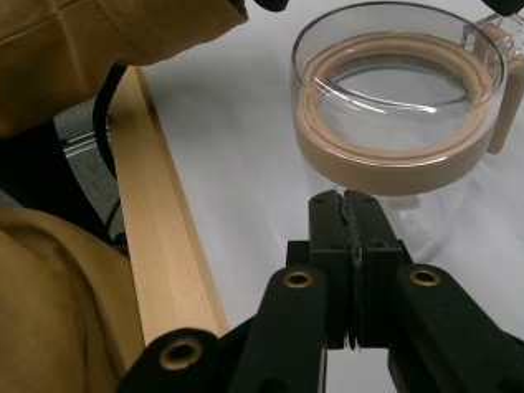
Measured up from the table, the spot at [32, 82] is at 6.4 centimeters.
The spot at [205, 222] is 0.0 centimeters above the table.
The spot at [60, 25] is 9.3 centimeters above the table.
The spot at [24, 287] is 1.7 centimeters above the table.
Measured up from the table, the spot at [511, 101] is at 6.1 centimeters.
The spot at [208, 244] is 0.0 centimeters above the table.
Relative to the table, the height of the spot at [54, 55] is 7.7 centimeters.
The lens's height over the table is 18.7 centimeters.
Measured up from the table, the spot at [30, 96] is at 5.5 centimeters.
